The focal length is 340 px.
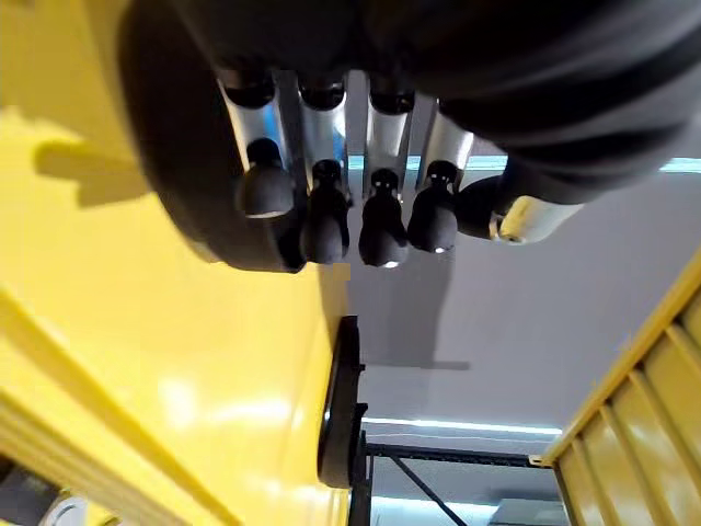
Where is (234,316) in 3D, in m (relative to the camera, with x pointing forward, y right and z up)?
(0.161, -0.056, -0.016)

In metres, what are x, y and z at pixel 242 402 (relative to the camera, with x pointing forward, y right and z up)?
(0.151, -0.049, -0.053)

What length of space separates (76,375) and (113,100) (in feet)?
0.27

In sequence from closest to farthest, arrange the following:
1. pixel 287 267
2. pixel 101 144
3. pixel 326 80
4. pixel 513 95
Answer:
1. pixel 513 95
2. pixel 326 80
3. pixel 101 144
4. pixel 287 267

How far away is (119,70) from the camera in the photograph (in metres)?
0.11

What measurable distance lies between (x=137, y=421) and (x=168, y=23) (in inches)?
5.00

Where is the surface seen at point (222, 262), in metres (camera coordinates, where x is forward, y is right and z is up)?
(0.138, -0.053, 0.008)

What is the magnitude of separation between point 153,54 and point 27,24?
0.128 ft

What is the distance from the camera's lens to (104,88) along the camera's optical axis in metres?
0.10

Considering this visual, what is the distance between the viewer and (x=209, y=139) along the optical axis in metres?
0.12

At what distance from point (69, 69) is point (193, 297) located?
0.07 metres

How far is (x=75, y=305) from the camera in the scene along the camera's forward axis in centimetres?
9.3

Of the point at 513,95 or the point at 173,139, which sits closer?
the point at 513,95

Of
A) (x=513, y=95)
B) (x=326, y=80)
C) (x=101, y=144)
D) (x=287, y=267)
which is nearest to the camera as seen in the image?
(x=513, y=95)

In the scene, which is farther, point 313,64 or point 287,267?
point 287,267

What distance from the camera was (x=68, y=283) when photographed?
0.09 metres

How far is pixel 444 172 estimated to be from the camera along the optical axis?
0.11 metres

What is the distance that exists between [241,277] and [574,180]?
0.14m

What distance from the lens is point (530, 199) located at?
8.8 cm

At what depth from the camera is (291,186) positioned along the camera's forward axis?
4.61 inches

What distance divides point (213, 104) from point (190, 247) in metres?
0.05

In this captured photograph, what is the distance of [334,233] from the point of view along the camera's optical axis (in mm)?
121

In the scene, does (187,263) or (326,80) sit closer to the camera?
(326,80)
